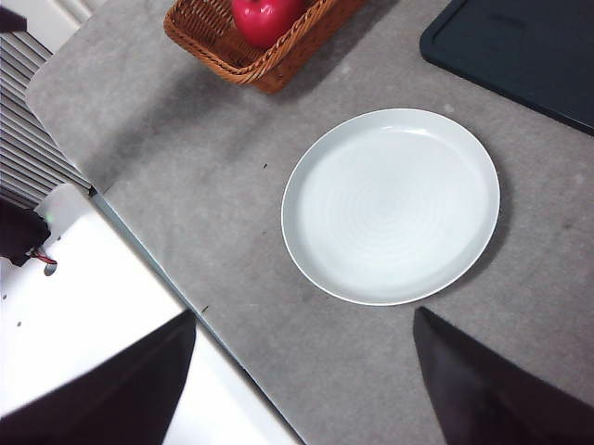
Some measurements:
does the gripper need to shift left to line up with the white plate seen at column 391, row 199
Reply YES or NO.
NO
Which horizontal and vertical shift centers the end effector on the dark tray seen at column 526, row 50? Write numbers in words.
right eight inches and up three inches
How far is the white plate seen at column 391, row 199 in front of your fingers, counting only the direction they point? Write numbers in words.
ten inches
